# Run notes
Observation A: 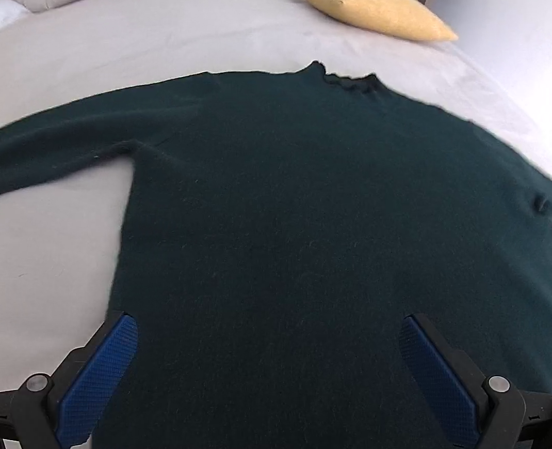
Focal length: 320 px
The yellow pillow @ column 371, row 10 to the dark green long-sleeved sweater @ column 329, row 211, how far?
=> Approximately 30.1 in.
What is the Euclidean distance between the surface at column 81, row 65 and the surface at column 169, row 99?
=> roughly 8.9 in
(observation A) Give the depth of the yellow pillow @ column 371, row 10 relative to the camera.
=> That's 28.6 in.
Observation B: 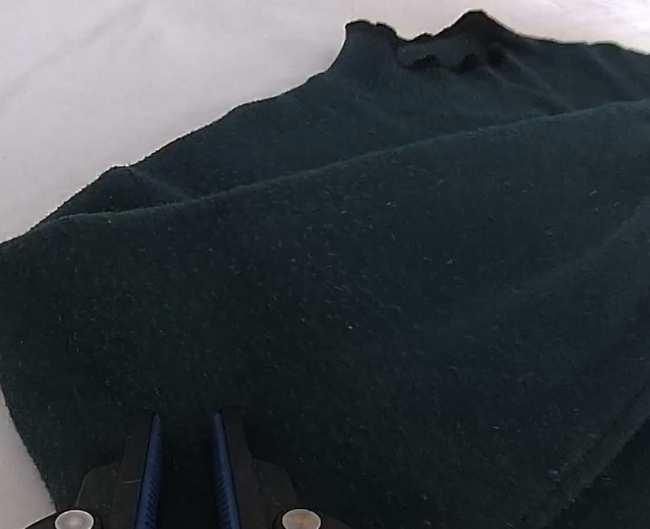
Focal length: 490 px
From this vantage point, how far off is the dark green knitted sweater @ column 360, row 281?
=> Depth: 6.0 in.
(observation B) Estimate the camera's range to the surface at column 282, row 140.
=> It's 8.6 in away.
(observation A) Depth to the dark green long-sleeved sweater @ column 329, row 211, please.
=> That's 11.8 in.
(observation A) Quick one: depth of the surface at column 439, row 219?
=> About 12.5 in from the camera.
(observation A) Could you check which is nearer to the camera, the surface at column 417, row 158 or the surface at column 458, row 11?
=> Closer: the surface at column 417, row 158
